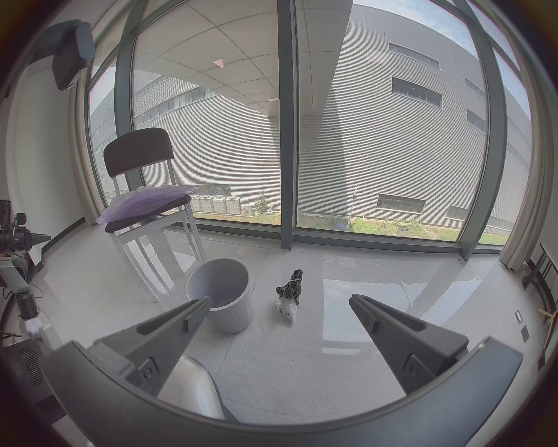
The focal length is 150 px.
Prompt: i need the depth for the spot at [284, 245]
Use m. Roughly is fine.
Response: Roughly 0.94 m

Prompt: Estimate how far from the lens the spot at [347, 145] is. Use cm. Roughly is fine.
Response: Roughly 72 cm

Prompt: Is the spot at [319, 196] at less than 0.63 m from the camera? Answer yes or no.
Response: No

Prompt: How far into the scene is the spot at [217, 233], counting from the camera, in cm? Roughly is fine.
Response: Roughly 112 cm

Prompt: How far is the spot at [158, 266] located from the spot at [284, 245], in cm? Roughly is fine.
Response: Roughly 83 cm

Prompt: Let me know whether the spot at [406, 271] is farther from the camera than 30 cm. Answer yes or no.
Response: Yes

